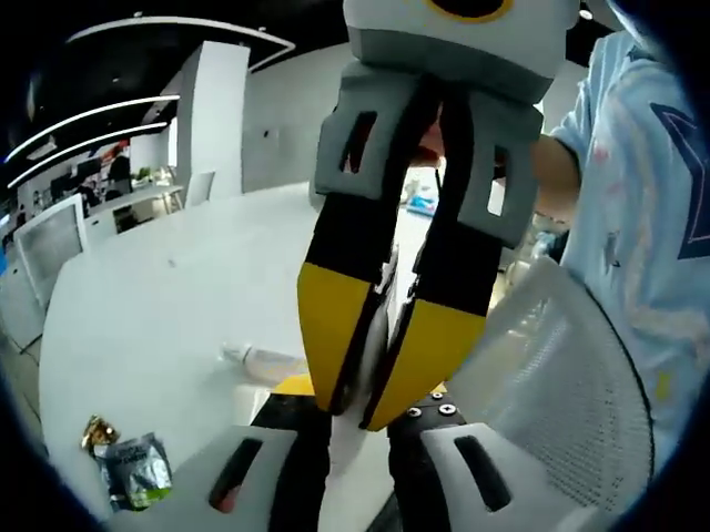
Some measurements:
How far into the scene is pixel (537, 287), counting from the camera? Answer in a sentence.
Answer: Pixel (537, 287) lies at roughly 209 mm from the camera.
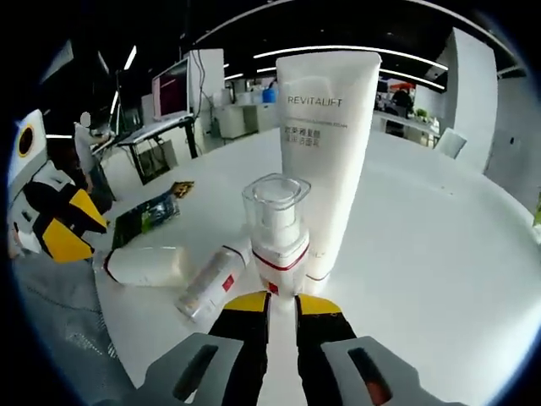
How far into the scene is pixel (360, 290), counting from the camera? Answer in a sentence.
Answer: Pixel (360, 290) lies at roughly 158 mm from the camera.
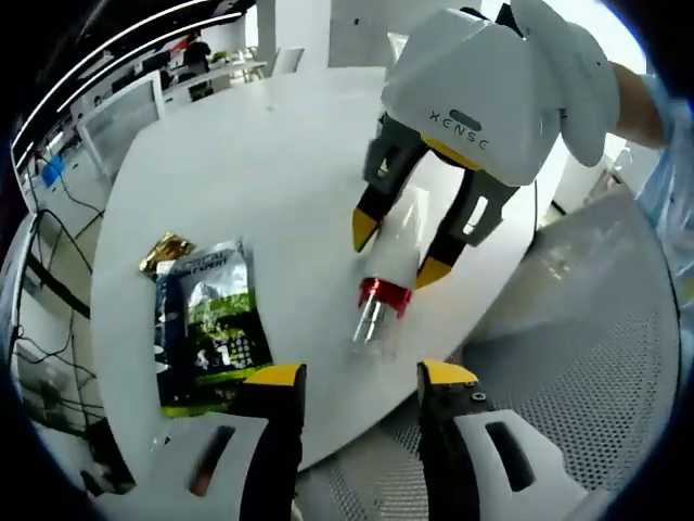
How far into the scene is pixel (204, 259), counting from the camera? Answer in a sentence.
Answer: Pixel (204, 259) lies at roughly 196 mm from the camera.
